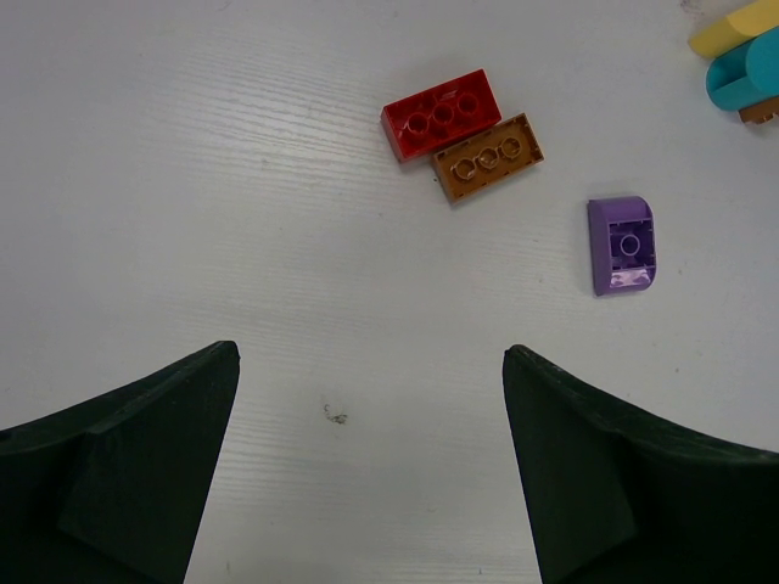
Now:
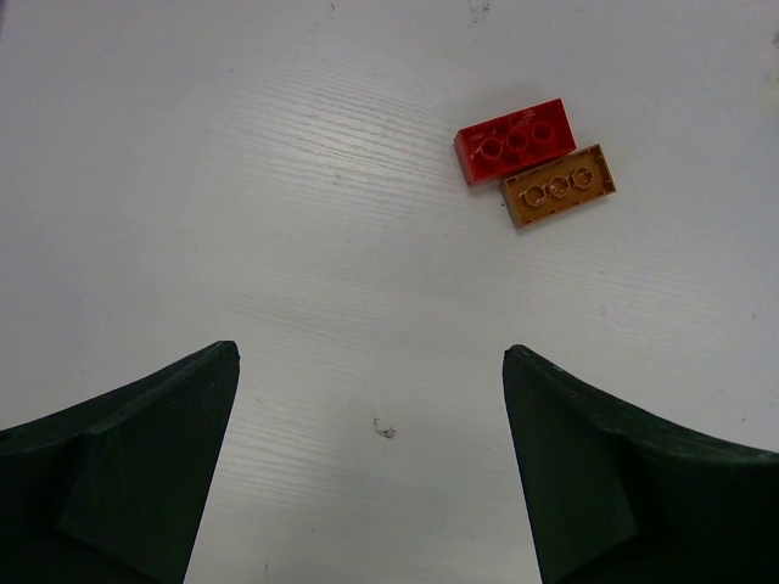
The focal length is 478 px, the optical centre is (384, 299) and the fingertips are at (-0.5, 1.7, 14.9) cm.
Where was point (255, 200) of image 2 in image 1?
[180, 192]
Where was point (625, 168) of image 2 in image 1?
[550, 136]
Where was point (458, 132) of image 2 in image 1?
[383, 108]
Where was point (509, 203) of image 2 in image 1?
[441, 178]
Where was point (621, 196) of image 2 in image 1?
[549, 163]
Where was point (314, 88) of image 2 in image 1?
[231, 70]
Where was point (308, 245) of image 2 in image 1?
[241, 235]
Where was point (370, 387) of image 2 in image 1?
[317, 374]
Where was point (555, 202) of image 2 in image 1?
[486, 174]
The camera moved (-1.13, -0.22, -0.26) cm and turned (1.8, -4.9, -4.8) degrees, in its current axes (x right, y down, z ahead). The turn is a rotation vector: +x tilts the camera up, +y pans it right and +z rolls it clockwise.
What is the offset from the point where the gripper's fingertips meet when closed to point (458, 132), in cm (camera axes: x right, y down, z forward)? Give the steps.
Same point in image 1: (383, 108)
Lens distortion: small
Corrected for the turn = (383, 108) rotated by (-1.8, 4.9, 4.8) degrees = (439, 127)
Shift in x = 439 − 458 = -19 px
Pixels from centre = 439 − 384 = 55 px
Depth = (focal length × move right − pixels from centre × move ahead) ÷ shift = (478 × (-1.13) − 55 × (-0.26)) ÷ (-19) = (-540.14 − (-14.3)) ÷ (-19) = -525.84 ÷ (-19) = 27.7 cm
Right of the camera = (x − centre x) × depth ÷ focal length = (458 − 384) × 27.7 ÷ 478 = 4.3 cm
Down from the camera = (y − centre y) × depth ÷ focal length = (132 − 299) × 27.7 ÷ 478 = -9.7 cm
From the fingertips = (right, down, depth) − fingertips = (4.3, -9.7, 27.7) − (-0.5, 1.7, 14.9) = (4.8, -11.4, 12.8) cm
Between the fingers? no
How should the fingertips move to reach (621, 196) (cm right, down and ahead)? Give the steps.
Same point in image 1: (549, 163)
Lens distortion: small
Corrected for the turn = (549, 163) rotated by (-1.8, 4.9, 4.8) degrees = (605, 191)
Shift in x = 605 − 621 = -16 px
Pixels from centre = 605 − 384 = 221 px
Depth = (focal length × move right − pixels from centre × move ahead) ÷ shift = (478 × (-1.13) − 221 × (-0.26)) ÷ (-16) = (-540.14 − (-57.46)) ÷ (-16) = -482.68 ÷ (-16) = 30.2 cm
Right of the camera ≈ 15.2 cm
Down from the camera ≈ -6.6 cm
From the fingertips = (right, down, depth) − fingertips = (15.2, -6.6, 30.2) − (-0.5, 1.7, 14.9) = (15.7, -8.3, 15.3) cm
Between the fingers? no
